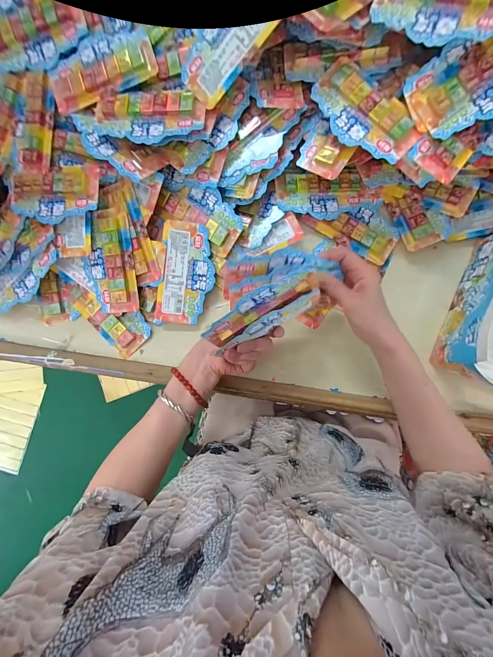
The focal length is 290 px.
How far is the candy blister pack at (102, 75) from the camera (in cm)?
38.1
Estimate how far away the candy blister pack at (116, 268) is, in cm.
41.5
